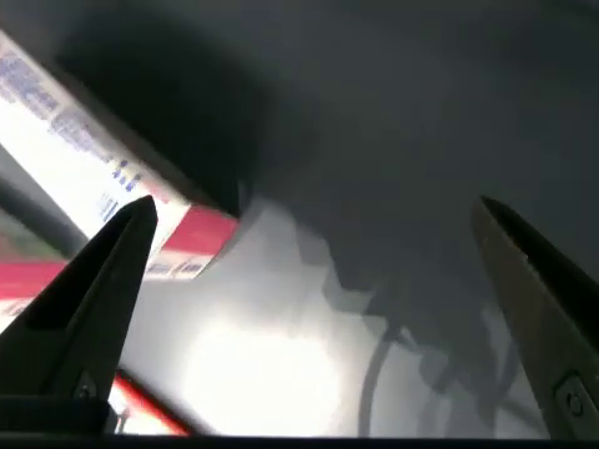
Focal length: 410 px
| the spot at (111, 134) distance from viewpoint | 19cm |
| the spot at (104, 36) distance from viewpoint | 27cm |
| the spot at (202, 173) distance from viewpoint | 24cm |
